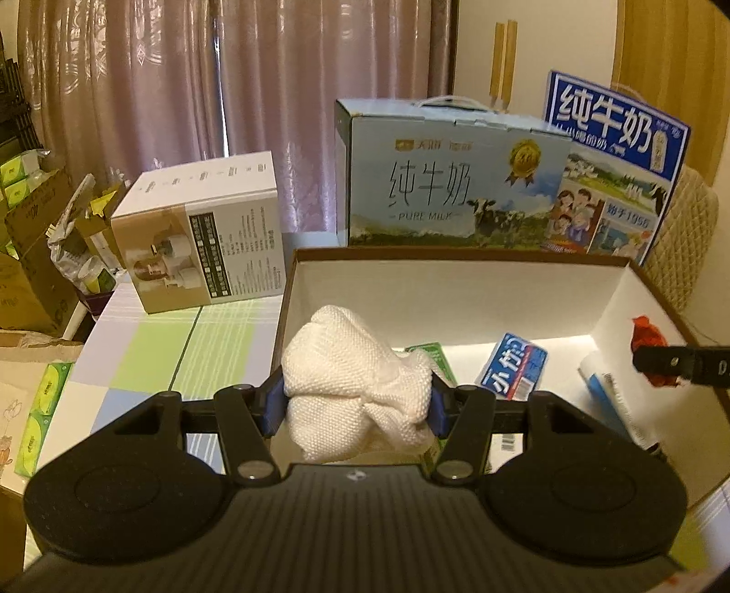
Question: Estimate depth: the blue carton near (422, 175).
a) 69.8 centimeters b) 33.0 centimeters c) 147.5 centimeters d) 312.0 centimeters
Answer: b

Question: Not the length, the width: how wide is the white cloth near (361, 396)?
a) 8.6 centimeters b) 5.6 centimeters c) 3.7 centimeters
Answer: b

Question: What's the z-distance of the printed cardboard box near (196, 229) from the camera?
a) 47.9 centimeters b) 30.9 centimeters
Answer: b

